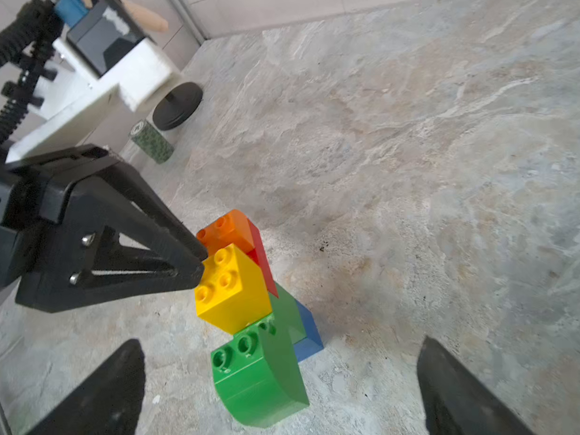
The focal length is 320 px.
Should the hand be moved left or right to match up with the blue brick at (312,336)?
right

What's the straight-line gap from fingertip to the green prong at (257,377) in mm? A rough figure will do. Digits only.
81

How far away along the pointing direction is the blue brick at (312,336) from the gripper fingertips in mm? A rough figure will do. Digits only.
117

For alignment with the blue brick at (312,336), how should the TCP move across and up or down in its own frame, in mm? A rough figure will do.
right 29 and down 143

